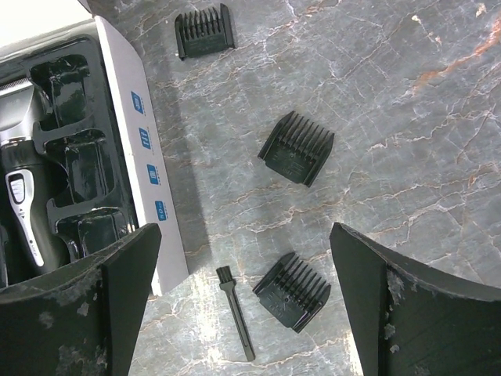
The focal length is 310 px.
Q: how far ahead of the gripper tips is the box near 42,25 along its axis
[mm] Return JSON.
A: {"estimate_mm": 156}
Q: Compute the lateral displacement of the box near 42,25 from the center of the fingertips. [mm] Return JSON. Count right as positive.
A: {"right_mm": -149}
